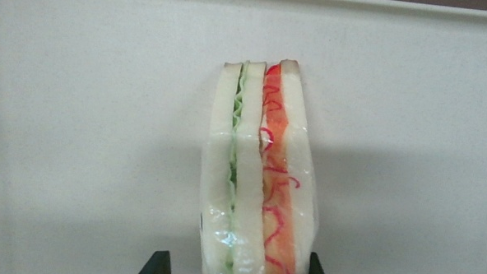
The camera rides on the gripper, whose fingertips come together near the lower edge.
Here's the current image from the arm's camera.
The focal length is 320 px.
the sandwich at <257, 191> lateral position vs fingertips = 10 mm to the right
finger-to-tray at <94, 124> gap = 127 mm
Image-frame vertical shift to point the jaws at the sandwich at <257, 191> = up
